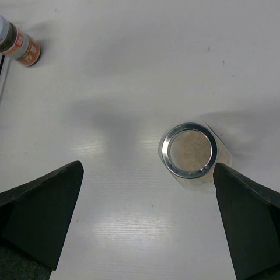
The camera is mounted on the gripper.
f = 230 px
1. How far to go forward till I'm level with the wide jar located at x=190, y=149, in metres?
~0.086 m
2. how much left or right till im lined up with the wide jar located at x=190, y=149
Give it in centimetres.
Right 4.6 cm
